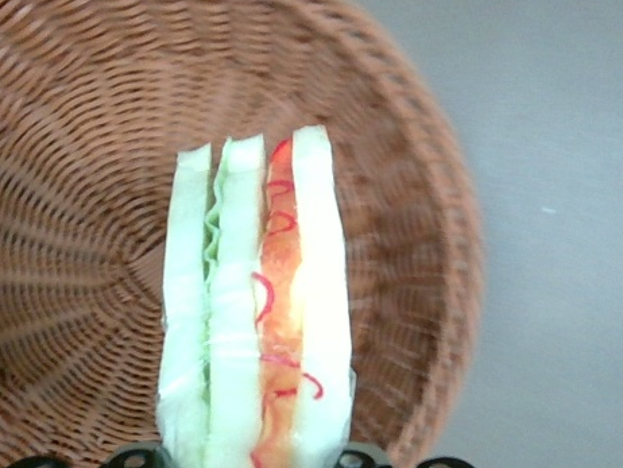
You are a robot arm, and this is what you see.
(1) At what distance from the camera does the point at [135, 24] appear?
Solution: 24.3 cm
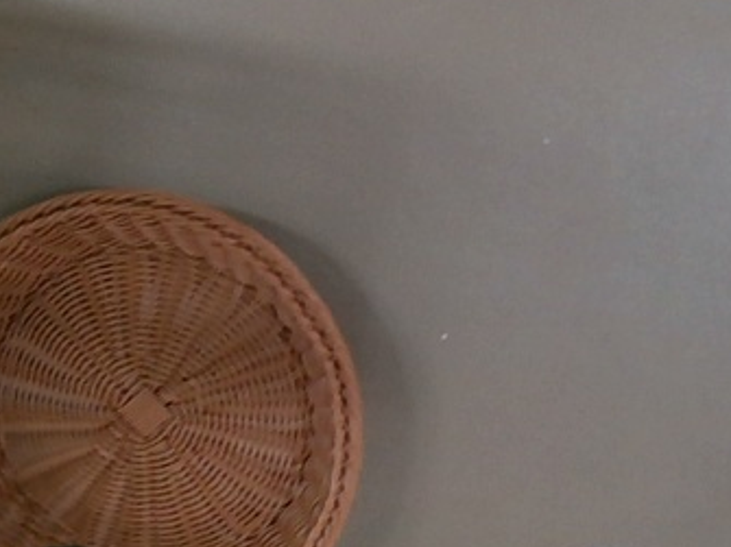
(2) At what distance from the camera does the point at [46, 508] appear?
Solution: 57.9 cm
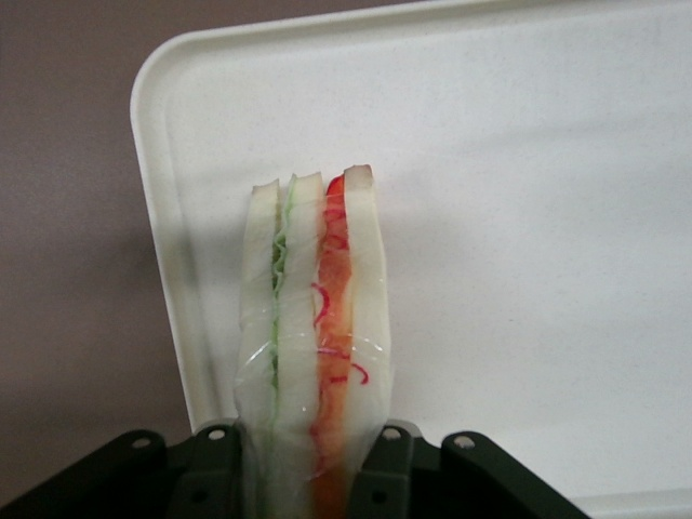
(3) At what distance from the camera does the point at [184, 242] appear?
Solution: 20.3 cm
